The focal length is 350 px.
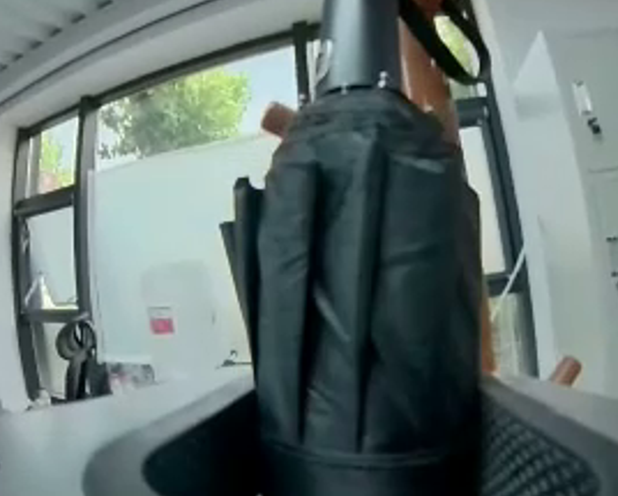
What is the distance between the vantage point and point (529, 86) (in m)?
0.929

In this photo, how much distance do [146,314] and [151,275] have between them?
0.157m

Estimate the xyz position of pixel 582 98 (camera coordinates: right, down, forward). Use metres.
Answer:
(0.737, -0.396, 0.706)

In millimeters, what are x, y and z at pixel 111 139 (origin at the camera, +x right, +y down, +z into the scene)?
(-1373, -698, 2217)

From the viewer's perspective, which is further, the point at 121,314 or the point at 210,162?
the point at 121,314

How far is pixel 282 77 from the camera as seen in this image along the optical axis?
176.7cm

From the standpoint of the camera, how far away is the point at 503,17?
1127 millimetres

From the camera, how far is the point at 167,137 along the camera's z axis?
204.0 centimetres

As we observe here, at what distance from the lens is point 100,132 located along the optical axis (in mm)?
2260

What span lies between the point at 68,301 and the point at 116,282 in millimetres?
618

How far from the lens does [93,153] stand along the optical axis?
2.276 meters

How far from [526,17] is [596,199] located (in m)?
0.969

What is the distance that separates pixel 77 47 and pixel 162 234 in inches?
51.55

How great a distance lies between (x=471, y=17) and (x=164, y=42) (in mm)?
1709

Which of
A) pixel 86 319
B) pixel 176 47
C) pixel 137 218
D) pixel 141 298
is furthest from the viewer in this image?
pixel 137 218

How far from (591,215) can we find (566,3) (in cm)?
112.3

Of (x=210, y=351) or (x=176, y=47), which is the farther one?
(x=176, y=47)

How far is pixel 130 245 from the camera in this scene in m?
2.117

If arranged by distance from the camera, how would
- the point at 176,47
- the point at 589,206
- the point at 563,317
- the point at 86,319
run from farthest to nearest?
the point at 176,47 > the point at 86,319 > the point at 563,317 > the point at 589,206

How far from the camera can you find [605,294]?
2.366 ft

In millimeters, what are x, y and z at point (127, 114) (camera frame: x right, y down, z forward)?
(-1247, -857, 2162)

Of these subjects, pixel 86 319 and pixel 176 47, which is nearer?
pixel 86 319

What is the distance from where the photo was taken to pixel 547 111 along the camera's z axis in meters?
0.832
